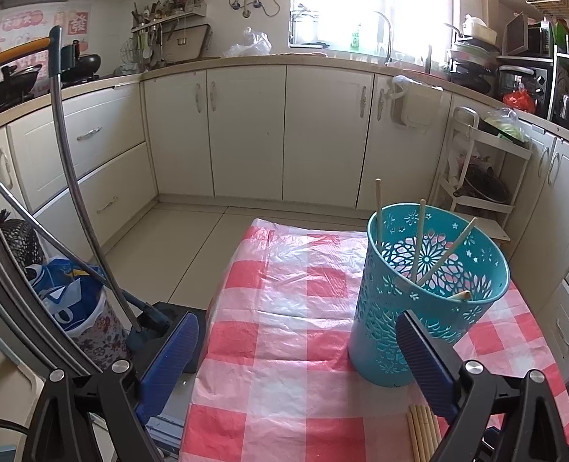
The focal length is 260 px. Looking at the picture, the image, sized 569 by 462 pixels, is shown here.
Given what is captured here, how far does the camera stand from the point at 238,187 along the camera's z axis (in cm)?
131.8

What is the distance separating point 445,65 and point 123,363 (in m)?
1.936

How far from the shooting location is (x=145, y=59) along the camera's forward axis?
1.247 metres

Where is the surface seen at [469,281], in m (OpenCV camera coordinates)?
(0.180, 0.047, 0.201)

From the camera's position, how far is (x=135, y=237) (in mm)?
1175

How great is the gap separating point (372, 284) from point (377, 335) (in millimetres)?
49

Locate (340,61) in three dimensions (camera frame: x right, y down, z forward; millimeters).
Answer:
(226, -715, 894)

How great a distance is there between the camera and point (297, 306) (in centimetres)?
32.0

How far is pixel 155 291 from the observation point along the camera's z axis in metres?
0.900

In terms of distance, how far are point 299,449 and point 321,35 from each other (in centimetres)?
181.2

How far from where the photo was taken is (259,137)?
1147mm

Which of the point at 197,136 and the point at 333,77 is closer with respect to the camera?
the point at 333,77

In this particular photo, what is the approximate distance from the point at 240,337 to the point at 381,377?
16.1 centimetres

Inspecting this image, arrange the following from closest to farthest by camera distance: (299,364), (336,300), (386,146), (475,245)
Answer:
(475,245), (299,364), (336,300), (386,146)

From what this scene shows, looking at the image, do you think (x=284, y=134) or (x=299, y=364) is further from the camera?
(x=284, y=134)

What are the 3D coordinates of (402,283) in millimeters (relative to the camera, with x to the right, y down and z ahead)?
(75, 33, 151)

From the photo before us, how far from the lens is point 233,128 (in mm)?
1134

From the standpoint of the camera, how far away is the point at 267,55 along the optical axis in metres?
0.924

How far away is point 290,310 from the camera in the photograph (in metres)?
0.314

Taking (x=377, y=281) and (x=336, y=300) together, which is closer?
(x=377, y=281)

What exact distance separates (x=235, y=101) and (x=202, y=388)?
1136 mm

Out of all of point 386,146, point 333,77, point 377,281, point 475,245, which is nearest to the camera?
point 377,281

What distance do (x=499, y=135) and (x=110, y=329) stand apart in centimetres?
146.0
